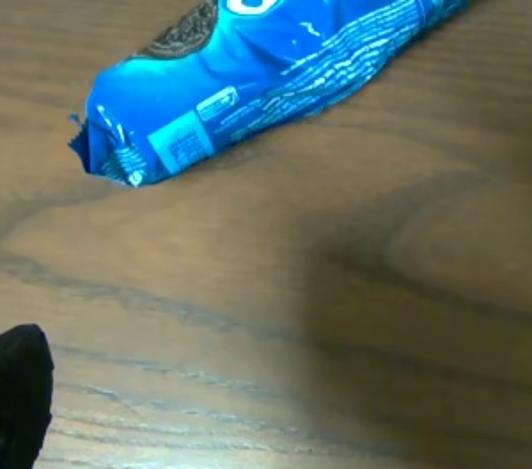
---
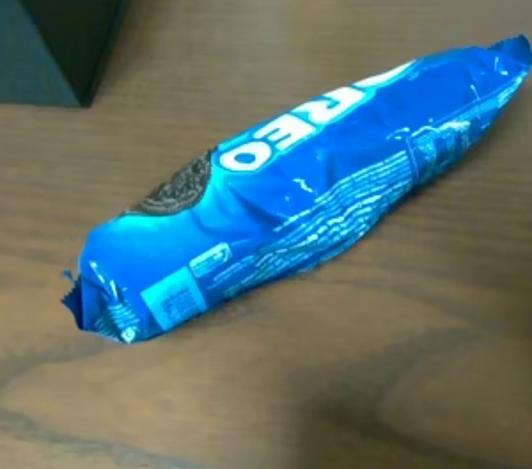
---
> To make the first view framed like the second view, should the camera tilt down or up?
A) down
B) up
B)
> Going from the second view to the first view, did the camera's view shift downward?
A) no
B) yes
B)
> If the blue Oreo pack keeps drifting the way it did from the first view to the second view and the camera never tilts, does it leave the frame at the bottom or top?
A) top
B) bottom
B)
